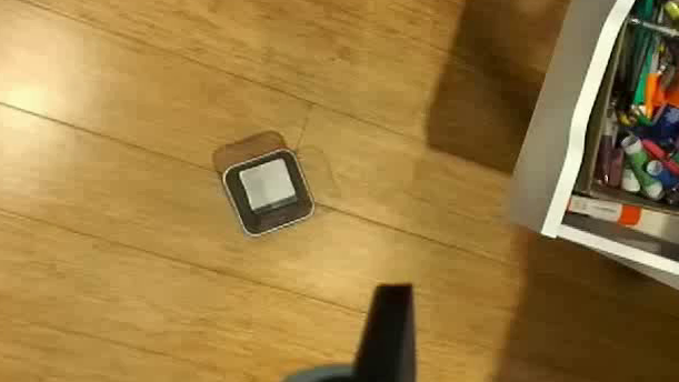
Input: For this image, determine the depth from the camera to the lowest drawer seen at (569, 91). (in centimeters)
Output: 82.7 cm.
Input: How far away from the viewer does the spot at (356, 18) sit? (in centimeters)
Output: 122.7 cm.
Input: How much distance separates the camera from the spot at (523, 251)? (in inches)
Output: 50.2 in.
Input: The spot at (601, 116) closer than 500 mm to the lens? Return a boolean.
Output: False
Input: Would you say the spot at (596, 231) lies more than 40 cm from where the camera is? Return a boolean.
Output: True
